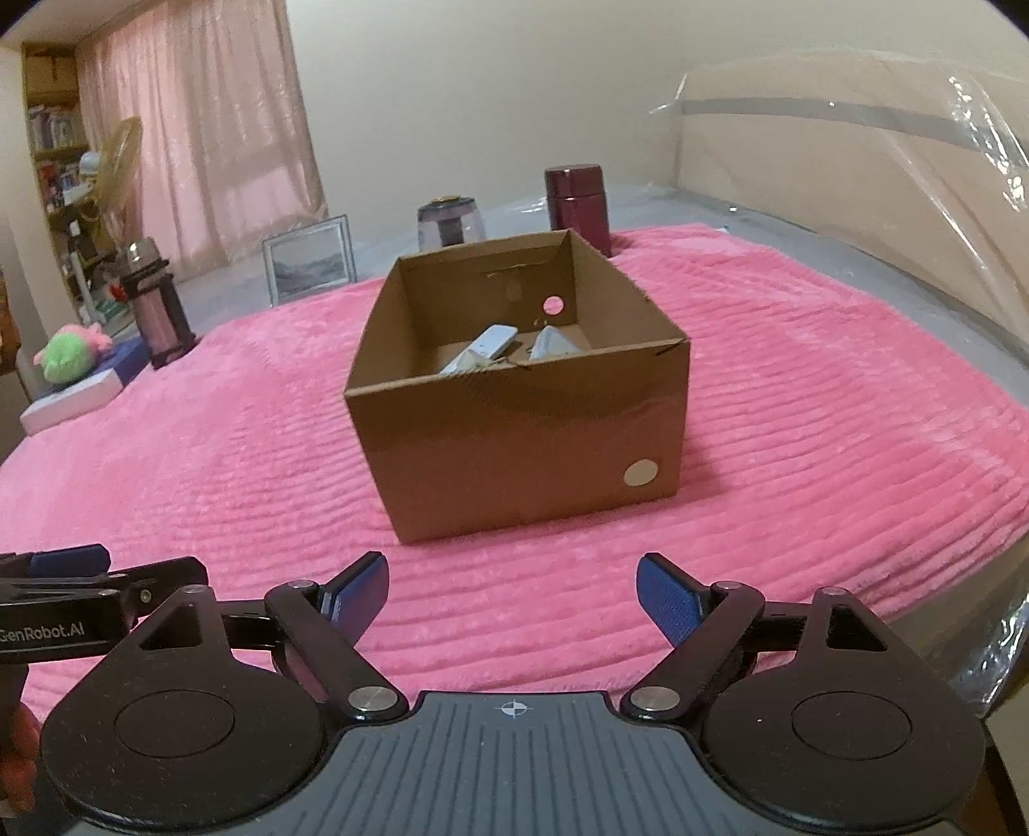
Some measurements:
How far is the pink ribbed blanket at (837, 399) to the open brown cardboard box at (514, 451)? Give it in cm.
34.0
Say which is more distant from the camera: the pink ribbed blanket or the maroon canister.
maroon canister
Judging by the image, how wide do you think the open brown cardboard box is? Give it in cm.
20.9
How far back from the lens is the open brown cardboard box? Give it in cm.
30.4
